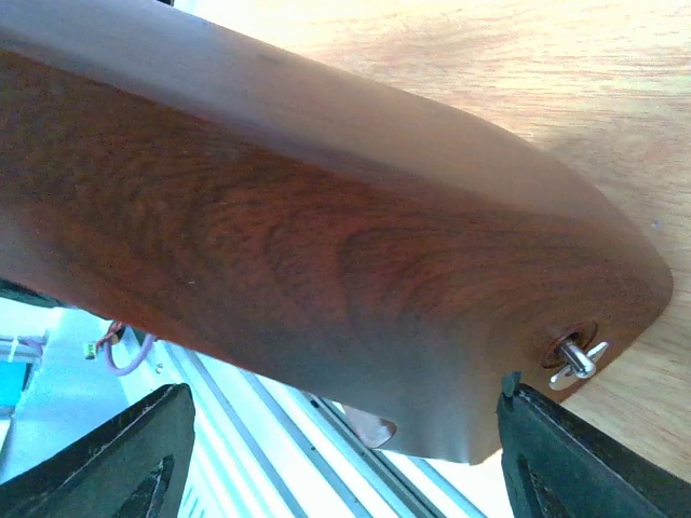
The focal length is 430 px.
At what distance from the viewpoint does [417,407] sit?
11.2 centimetres

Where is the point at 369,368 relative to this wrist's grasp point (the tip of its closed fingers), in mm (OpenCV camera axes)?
(5, -9, -2)

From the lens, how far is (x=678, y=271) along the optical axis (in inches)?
5.49

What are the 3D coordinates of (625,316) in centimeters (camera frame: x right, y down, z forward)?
(8.0, 1.7, 11.9)

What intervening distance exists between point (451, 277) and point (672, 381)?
0.342ft

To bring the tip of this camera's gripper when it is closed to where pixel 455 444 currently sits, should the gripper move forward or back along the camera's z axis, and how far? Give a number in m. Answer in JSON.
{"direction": "forward", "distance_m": 0.041}

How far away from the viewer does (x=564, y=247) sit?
0.288 feet

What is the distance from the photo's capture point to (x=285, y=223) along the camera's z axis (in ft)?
0.213

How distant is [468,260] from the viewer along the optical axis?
0.080m

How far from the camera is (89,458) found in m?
0.061

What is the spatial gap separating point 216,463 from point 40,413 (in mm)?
495

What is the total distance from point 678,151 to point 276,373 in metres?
0.158

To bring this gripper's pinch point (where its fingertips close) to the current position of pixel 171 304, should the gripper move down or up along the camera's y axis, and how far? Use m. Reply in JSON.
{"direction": "up", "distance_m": 0.026}

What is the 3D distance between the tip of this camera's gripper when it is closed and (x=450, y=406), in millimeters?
37

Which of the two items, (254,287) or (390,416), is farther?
(390,416)

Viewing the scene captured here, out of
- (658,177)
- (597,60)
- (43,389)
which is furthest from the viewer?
(43,389)

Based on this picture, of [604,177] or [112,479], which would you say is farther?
[604,177]

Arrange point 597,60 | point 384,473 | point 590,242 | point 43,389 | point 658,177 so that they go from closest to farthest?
point 590,242
point 658,177
point 597,60
point 384,473
point 43,389

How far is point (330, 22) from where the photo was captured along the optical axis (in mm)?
335

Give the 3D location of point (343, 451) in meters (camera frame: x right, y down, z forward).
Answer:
(0.001, 0.100, 0.216)

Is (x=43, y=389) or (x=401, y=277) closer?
(x=401, y=277)

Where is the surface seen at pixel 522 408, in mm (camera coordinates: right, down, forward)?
(35, 30, 82)

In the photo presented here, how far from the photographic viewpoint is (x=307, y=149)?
6.1cm

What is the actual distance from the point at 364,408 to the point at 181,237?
0.066 meters

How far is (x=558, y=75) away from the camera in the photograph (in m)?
0.187

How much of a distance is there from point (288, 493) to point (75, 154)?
23.3cm
